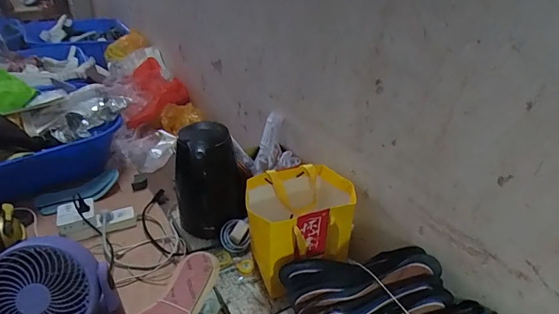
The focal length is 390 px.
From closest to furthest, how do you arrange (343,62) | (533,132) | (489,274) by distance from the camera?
(533,132) < (489,274) < (343,62)

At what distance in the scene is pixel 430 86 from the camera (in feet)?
1.916

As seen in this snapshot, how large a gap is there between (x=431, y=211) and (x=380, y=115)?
18.4 cm

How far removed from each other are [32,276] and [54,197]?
50.9 cm

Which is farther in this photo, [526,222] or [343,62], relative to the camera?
[343,62]

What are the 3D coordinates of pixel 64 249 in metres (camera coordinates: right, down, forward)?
(-0.358, 0.154, 0.651)

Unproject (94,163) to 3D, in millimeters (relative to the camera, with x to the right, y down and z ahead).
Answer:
(-520, 18, 1098)

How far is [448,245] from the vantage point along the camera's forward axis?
2.105ft

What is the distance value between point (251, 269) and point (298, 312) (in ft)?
0.664

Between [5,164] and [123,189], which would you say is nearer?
[5,164]

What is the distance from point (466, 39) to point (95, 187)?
986mm

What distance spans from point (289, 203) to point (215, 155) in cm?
19.3

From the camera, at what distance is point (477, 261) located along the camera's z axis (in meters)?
0.595

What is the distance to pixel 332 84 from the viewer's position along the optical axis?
78.7cm

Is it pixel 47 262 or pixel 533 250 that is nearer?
pixel 533 250

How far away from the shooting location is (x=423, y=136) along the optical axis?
0.623 meters

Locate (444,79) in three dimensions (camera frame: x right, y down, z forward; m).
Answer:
(0.237, -0.111, 0.562)

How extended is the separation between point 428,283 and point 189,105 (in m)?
1.102

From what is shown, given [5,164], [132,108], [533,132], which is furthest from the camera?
[132,108]

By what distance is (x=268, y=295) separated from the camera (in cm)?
79.3

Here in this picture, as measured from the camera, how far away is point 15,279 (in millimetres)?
617

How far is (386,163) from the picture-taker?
72.1cm

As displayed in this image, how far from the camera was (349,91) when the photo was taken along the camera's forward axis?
75.4 cm
